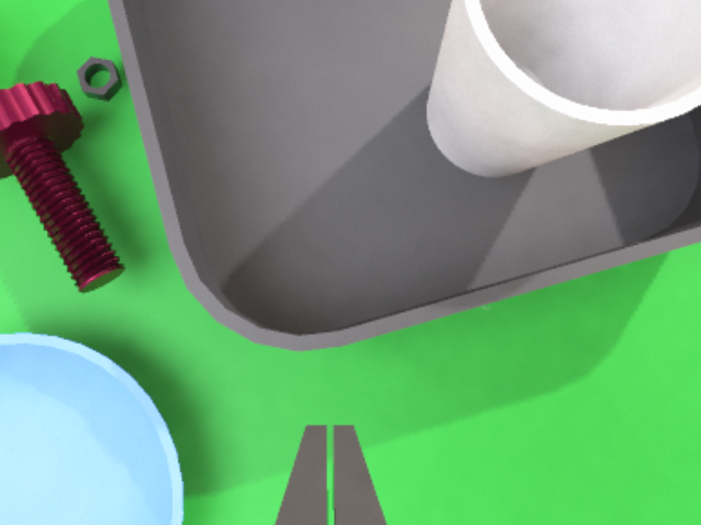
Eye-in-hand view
Q: Need the closer of the nut at [95, 68] and the cup at [589, 9] to the camera.
A: cup
Q: Need the closer of the bin at [336, 44] and point [2, 124] to the camera.
A: point [2, 124]
Q: Need the closer of the bolt at [40, 169] and point [404, 79] to the camera.
A: bolt at [40, 169]
Q: From this vantage point, how far off is the bowl at [8, 504], in centimeters? Leave out the unit.
A: 20.2
